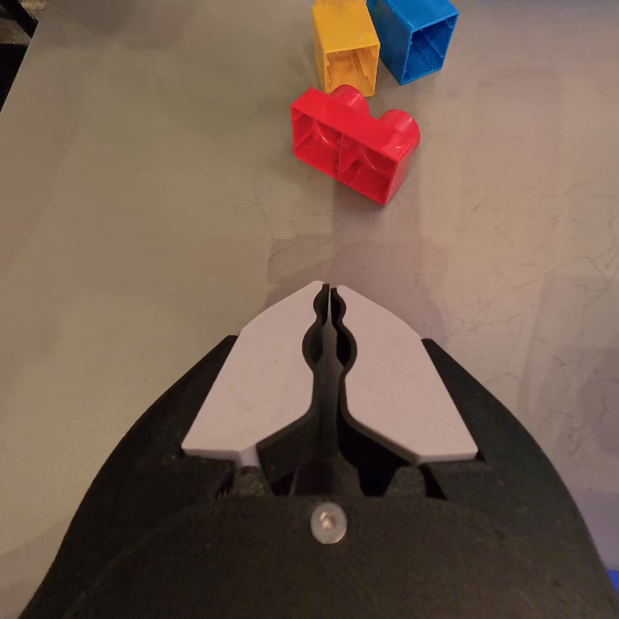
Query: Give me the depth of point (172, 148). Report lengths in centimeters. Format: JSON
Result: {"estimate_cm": 19.7}
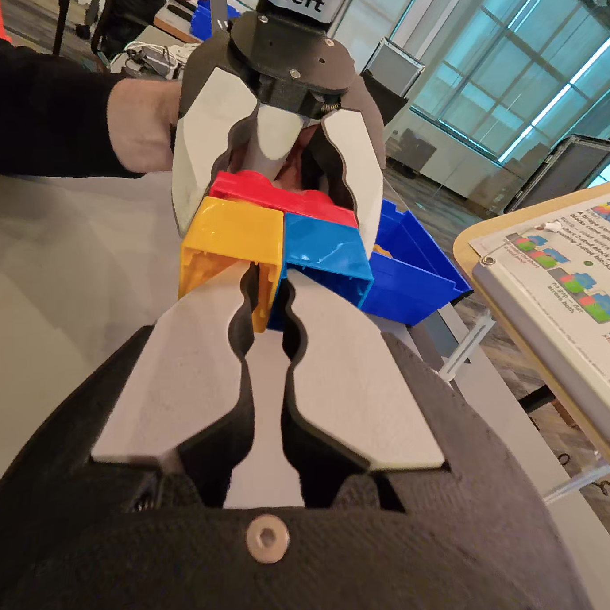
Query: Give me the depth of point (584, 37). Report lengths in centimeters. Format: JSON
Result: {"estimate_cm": 508.5}
